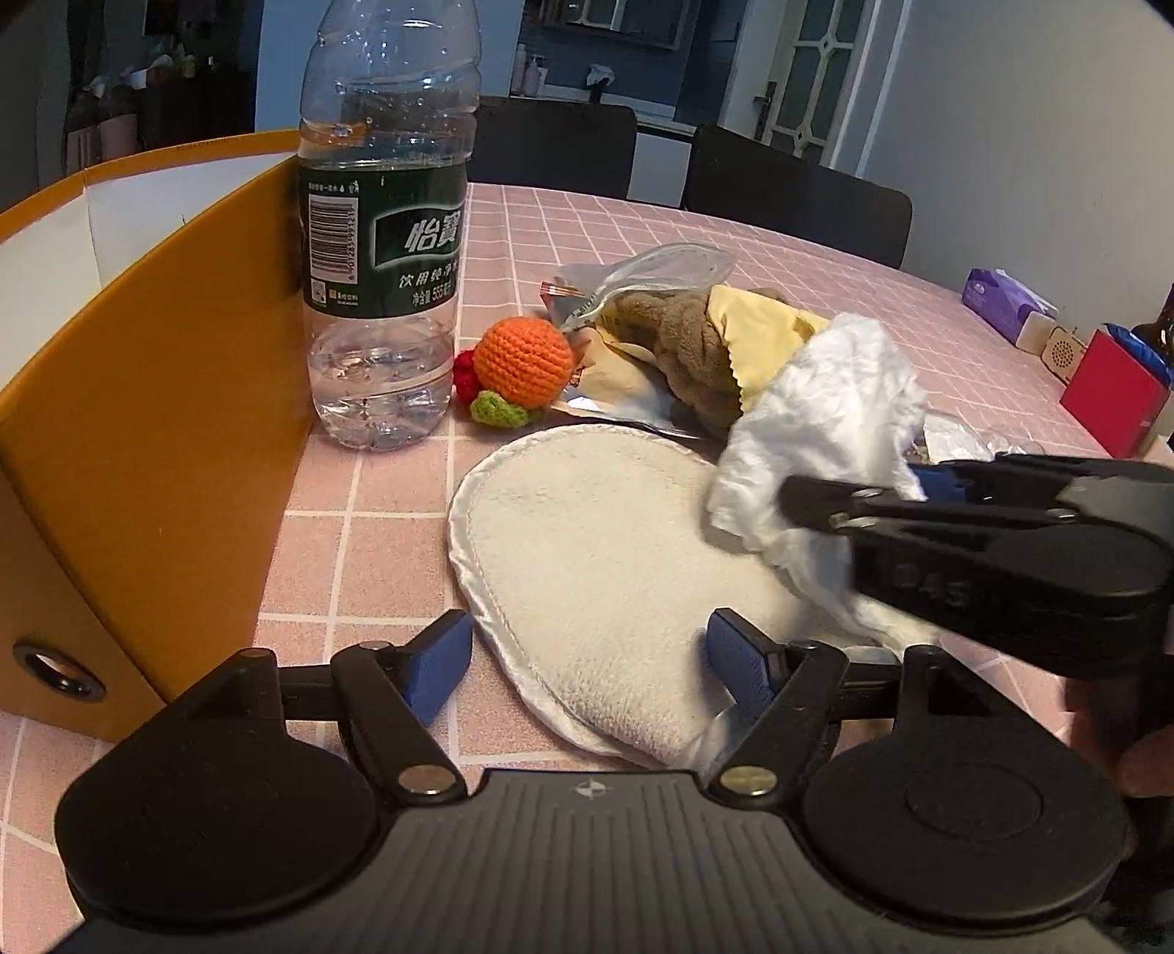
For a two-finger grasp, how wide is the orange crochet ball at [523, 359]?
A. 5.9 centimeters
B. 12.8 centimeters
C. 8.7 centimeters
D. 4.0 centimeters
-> D
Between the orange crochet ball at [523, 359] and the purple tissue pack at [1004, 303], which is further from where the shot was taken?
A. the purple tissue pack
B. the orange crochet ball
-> A
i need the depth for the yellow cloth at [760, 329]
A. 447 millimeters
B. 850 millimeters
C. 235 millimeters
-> C
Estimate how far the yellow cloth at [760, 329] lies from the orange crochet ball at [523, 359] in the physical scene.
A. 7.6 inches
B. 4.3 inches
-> B
